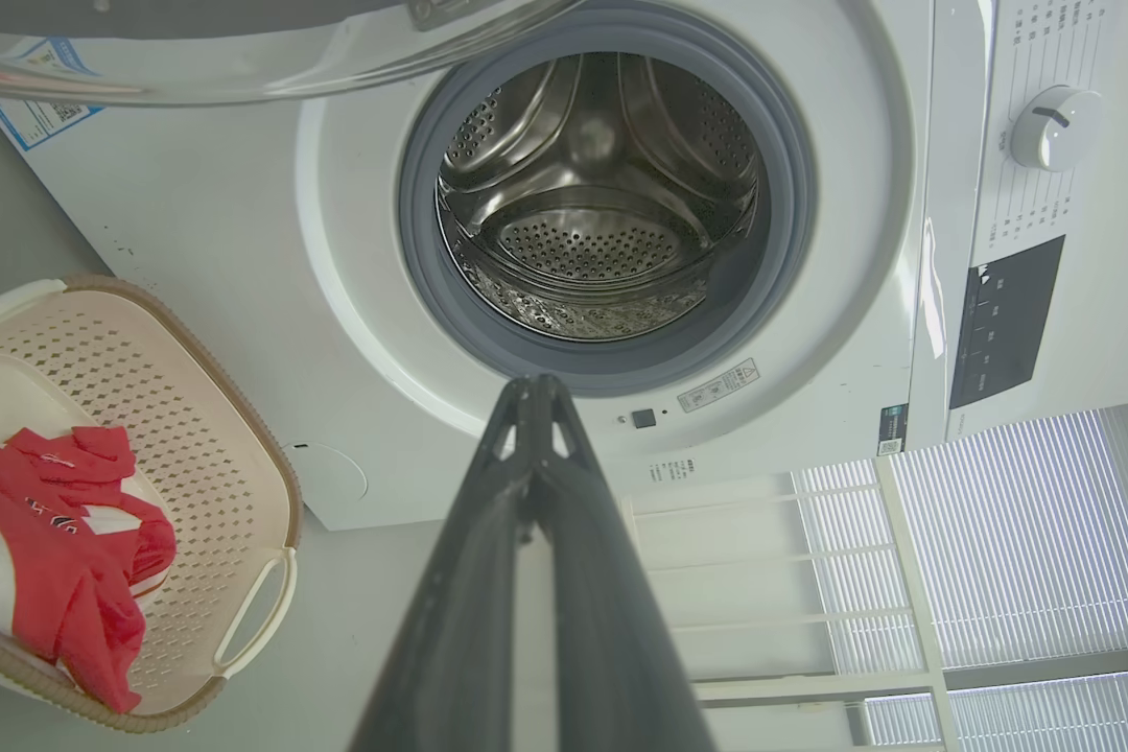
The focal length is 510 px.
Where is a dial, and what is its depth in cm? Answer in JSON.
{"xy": [1060, 121], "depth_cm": 33.8}
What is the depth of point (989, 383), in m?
0.480
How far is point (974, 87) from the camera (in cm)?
33.7
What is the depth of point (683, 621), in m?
1.929
